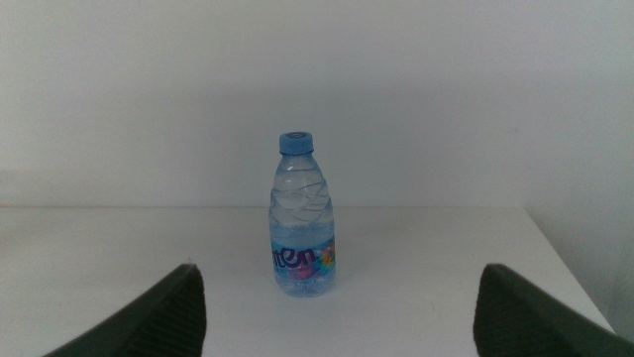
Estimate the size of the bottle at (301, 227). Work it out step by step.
Real size ≈ 16.4 cm
Edge pixels: (296, 132), (305, 295)
Size in the image = √((305 − 296)² + (295 − 132)²) = 163 px
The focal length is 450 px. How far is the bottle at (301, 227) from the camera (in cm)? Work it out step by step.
Depth = focal length × real size ÷ size in the image = 450 × 16.4 ÷ 163 = 45.3 cm
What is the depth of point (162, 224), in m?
0.633
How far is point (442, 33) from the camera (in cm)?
55.1
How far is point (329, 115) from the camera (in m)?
0.607
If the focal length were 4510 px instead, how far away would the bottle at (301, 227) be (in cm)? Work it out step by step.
Depth = focal length × real size ÷ size in the image = 4510 × 16.4 ÷ 163 = 453.8 cm
